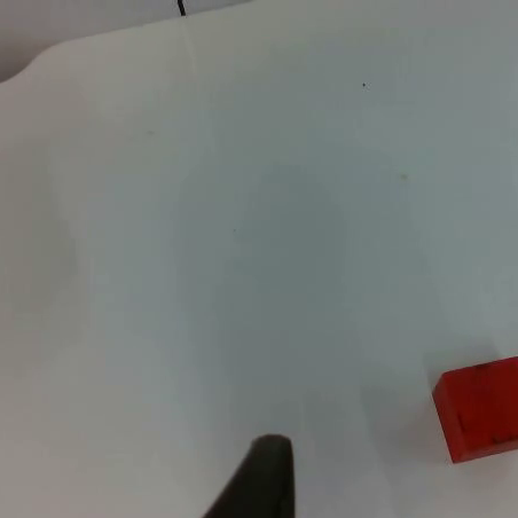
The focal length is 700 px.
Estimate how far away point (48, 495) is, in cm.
44.6
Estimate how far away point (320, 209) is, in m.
0.526
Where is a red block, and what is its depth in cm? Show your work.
Pixel: (488, 408)
Edge pixels: (478, 365), (500, 452)
Span in pixels = √((500 - 478)² + (452 - 365)²) = 90 px
Physical span ≈ 5.4 cm
Distance from the camera = focal length × physical span / span in pixels = 700 × 5.4 / 90 = 42.0 cm
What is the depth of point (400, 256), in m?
0.510
